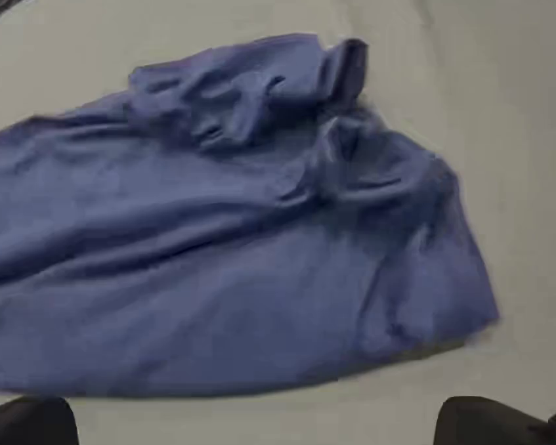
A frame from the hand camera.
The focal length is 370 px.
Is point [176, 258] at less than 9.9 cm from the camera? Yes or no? No.
